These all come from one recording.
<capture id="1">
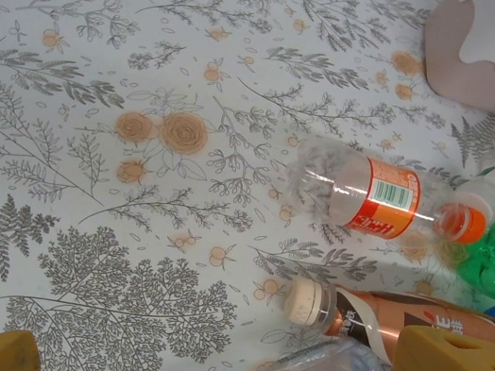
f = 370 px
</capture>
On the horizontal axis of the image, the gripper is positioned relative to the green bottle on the left.
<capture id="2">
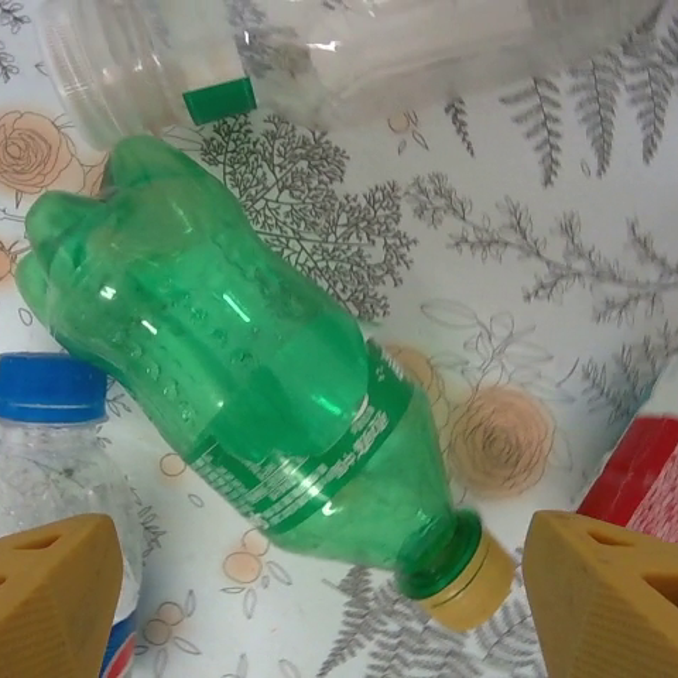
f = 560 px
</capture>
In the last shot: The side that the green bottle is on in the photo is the left.
